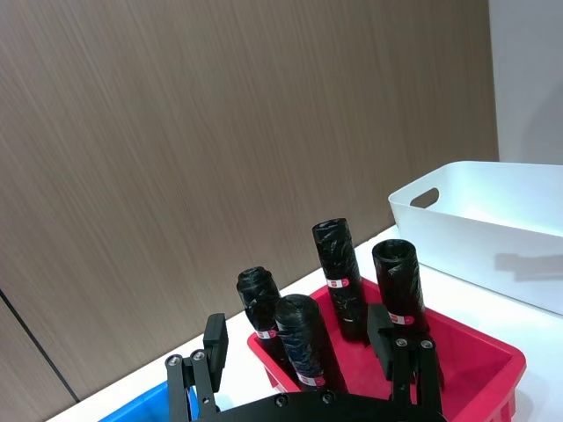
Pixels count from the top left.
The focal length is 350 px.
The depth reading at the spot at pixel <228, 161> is 0.55 m.
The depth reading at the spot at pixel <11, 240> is 0.44 m.
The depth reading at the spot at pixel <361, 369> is 0.41 m.
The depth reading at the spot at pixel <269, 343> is 0.39 m.
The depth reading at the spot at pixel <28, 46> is 0.42 m.
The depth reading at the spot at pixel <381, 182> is 0.70 m.
